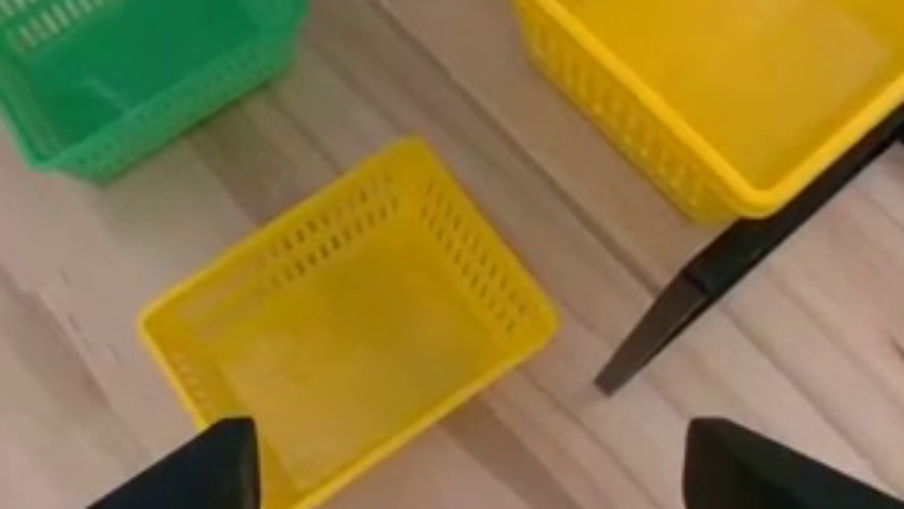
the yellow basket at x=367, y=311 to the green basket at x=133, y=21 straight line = 212 millimetres
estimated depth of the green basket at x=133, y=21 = 522 millimetres
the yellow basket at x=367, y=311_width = 154 millimetres
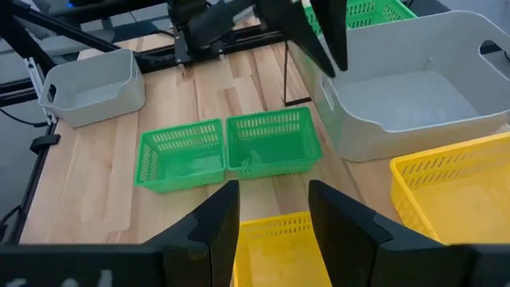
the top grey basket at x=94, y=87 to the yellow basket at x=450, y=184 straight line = 733 millimetres
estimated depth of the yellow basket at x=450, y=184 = 270 millimetres
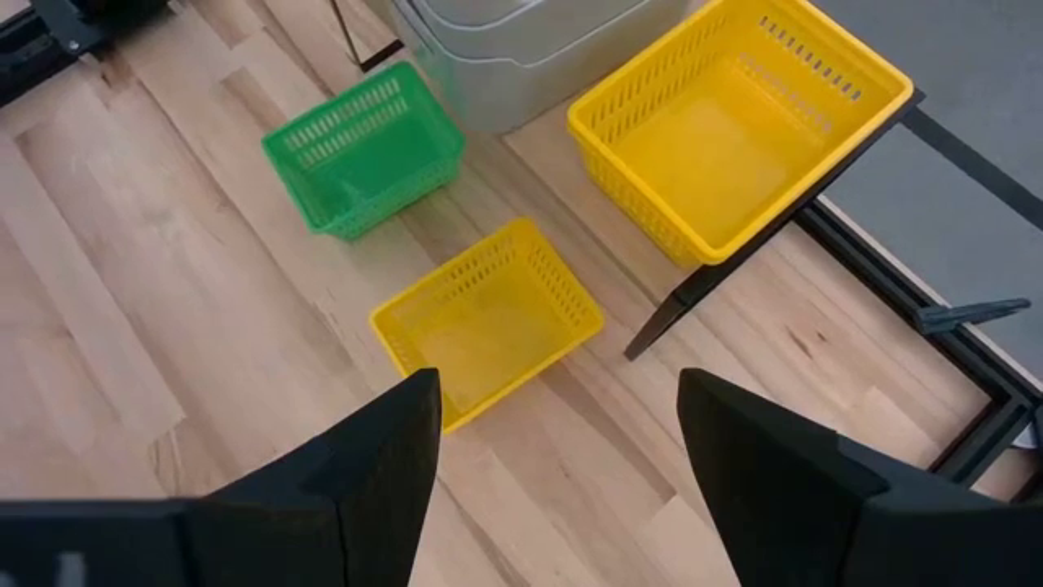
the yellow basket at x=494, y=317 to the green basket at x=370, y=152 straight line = 211 millimetres
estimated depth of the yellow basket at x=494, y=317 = 469 millimetres
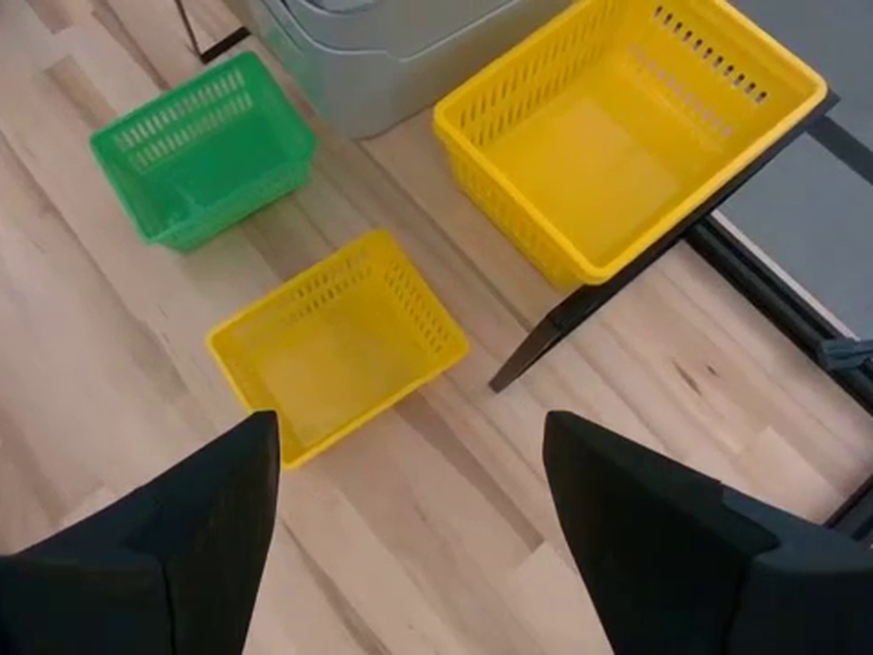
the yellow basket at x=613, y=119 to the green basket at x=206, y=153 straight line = 337 millimetres
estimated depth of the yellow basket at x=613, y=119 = 344 millimetres
